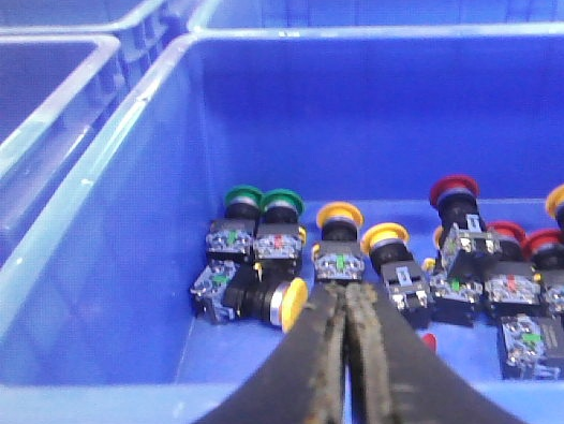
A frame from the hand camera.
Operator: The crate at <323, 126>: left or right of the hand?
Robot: left
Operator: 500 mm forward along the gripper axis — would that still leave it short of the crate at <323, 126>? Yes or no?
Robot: no
